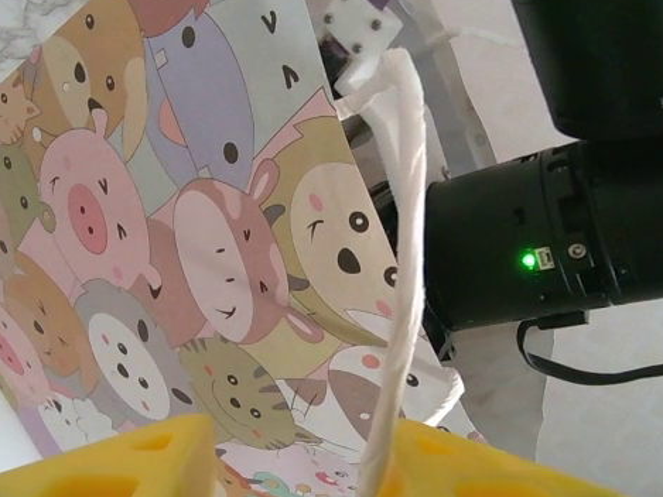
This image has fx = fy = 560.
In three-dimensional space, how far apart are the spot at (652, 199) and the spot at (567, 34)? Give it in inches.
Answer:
2.1 inches
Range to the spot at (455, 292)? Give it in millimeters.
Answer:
189 millimeters
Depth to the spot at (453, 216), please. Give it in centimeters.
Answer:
18.7 centimeters
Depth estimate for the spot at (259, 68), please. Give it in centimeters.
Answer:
14.2 centimeters
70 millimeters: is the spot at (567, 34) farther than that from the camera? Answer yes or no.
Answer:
yes
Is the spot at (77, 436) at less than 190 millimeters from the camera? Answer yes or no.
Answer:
no
